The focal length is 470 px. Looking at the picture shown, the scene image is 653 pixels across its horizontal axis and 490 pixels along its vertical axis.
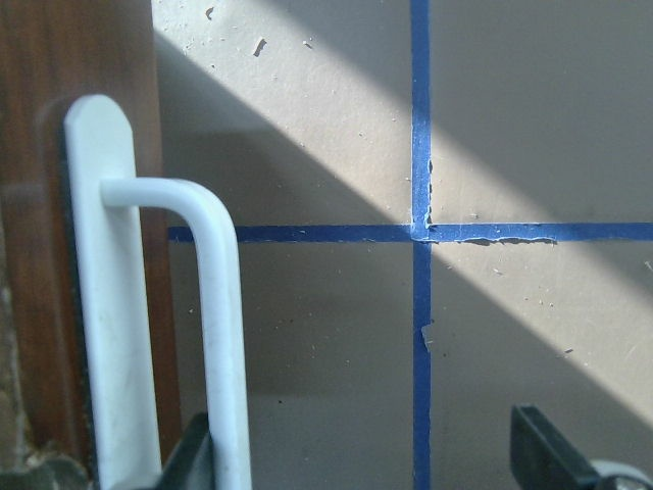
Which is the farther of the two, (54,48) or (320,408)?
(320,408)

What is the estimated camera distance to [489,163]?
26.1cm

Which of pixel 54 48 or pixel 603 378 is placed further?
pixel 603 378

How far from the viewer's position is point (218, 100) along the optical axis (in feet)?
0.907

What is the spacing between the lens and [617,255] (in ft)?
0.844

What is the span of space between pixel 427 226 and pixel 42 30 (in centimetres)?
20.2

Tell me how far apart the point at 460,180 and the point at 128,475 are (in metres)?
0.210

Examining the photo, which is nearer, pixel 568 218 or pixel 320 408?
pixel 568 218

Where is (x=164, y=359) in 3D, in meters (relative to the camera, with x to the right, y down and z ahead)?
(-0.061, 0.042, 0.176)

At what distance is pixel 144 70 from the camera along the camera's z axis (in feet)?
0.533

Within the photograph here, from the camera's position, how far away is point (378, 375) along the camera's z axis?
11.08 inches

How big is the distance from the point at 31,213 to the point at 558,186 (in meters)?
0.245

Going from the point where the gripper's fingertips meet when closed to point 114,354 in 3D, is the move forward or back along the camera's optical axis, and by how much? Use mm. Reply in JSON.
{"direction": "back", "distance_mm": 31}

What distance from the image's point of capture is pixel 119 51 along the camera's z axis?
0.149 metres

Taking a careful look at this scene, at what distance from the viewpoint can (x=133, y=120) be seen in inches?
6.14

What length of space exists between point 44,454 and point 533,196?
9.65 inches

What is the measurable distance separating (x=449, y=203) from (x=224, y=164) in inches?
5.19

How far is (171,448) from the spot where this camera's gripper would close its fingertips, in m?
0.076

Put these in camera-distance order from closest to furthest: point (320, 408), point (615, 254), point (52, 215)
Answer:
1. point (52, 215)
2. point (615, 254)
3. point (320, 408)

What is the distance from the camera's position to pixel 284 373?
28.9 centimetres

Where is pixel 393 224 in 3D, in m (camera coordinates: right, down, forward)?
(0.037, -0.013, 0.271)

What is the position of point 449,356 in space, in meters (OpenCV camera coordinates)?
(0.071, 0.064, 0.275)

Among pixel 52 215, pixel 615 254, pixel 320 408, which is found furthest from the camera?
pixel 320 408

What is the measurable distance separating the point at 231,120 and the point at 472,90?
137 mm

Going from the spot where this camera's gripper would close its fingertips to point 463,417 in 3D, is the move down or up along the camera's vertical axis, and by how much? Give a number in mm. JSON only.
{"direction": "down", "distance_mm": 42}

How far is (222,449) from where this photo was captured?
0.129 m

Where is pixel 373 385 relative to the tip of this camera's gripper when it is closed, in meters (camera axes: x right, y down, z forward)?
(0.015, 0.025, 0.122)
